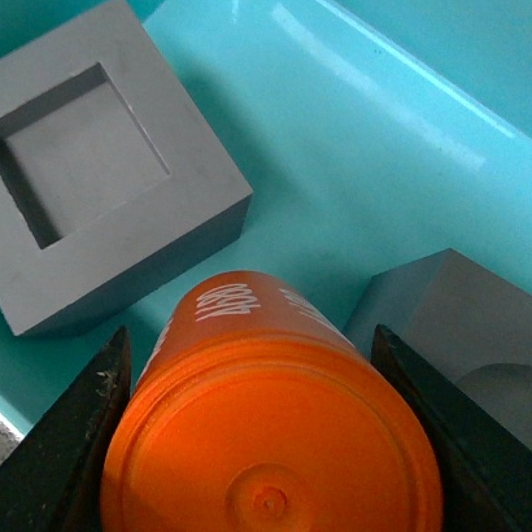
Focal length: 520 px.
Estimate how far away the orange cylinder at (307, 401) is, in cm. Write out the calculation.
Physical size ≈ 3.8 cm
Edge pixels: (131, 401), (404, 401)
Size in pixels = 404 - 131 = 273 px
Distance = focal length * physical size / size in pixels = 520 * 3.8 / 273 = 7.2 cm
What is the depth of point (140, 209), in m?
0.17
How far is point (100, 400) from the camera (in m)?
0.08
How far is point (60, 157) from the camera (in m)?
0.19
